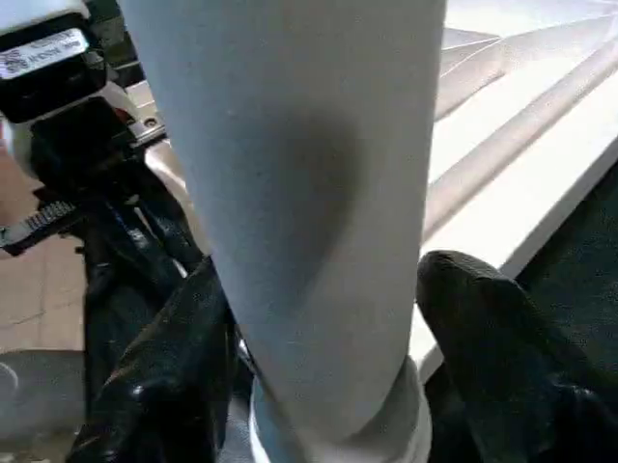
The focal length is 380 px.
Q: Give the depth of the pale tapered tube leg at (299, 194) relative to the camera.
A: Depth: 5.2 cm.
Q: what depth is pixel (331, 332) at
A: 7.1 cm.
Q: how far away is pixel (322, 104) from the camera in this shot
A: Depth: 4.5 cm.
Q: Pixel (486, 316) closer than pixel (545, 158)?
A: yes
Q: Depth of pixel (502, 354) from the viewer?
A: I'd say 7.0 cm.
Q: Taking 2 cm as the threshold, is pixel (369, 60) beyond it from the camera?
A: yes
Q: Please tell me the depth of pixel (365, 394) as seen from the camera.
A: That's 8.8 cm.
